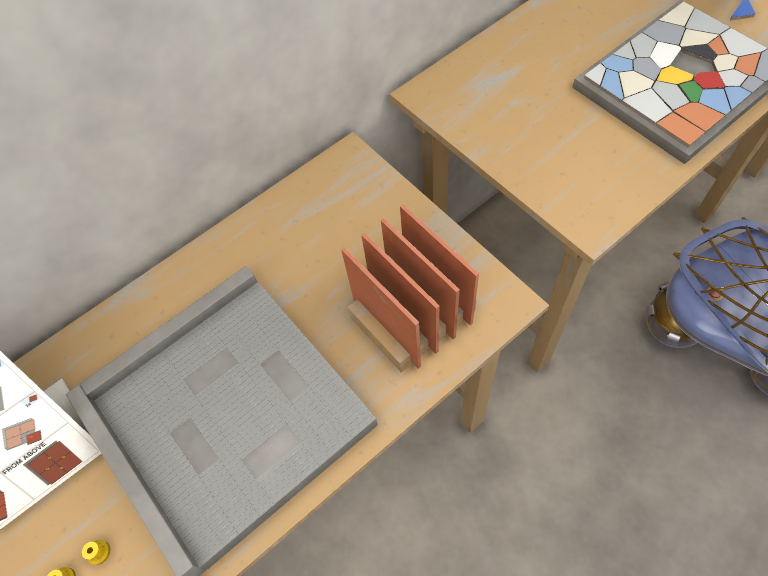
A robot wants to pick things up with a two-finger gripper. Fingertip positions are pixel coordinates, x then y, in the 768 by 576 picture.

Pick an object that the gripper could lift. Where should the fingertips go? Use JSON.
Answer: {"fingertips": [[93, 568], [104, 537]]}

